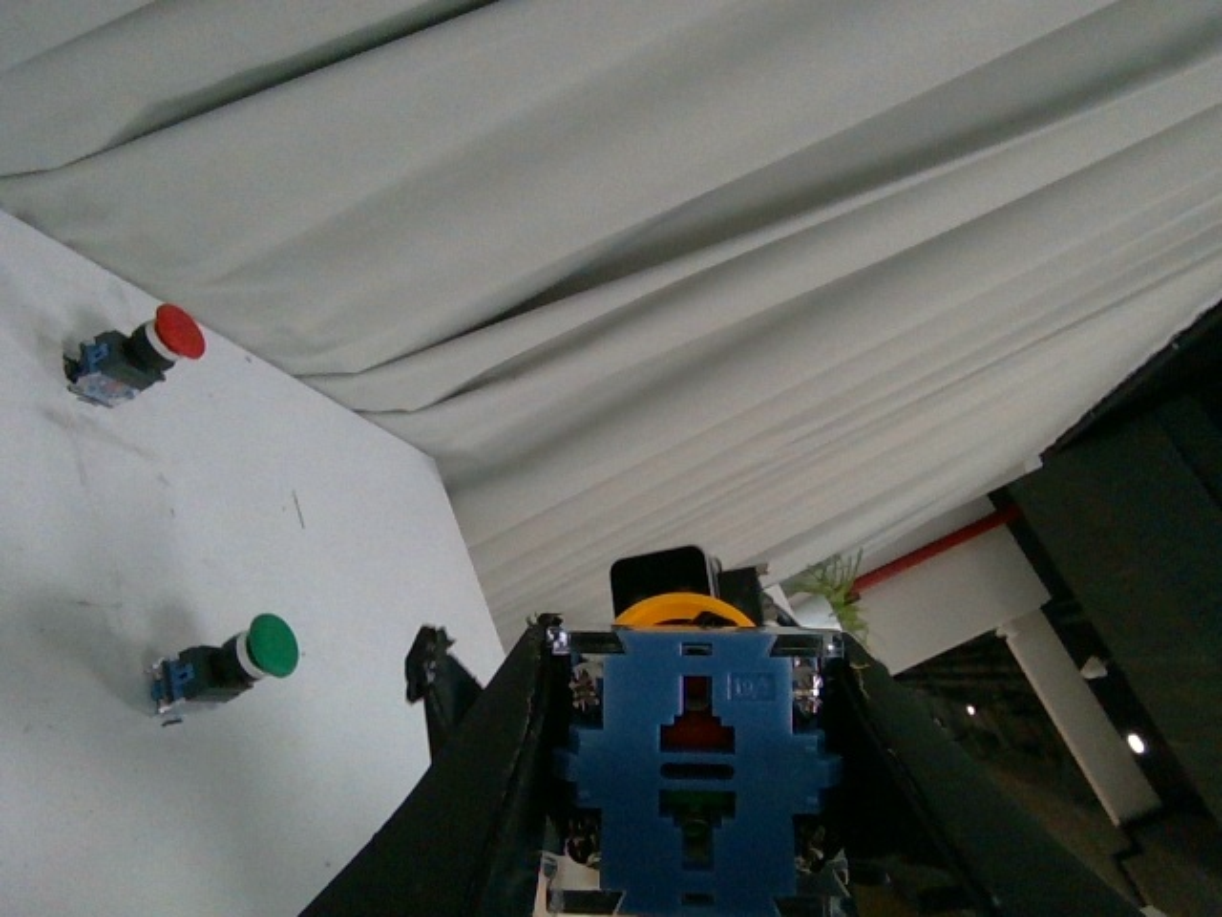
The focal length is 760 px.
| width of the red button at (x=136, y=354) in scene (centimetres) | 3.7 |
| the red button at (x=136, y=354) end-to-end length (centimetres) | 8.4 |
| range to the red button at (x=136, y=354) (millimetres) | 473 |
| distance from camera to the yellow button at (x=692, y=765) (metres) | 0.084 |
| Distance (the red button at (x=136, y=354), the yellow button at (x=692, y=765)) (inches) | 19.9 |
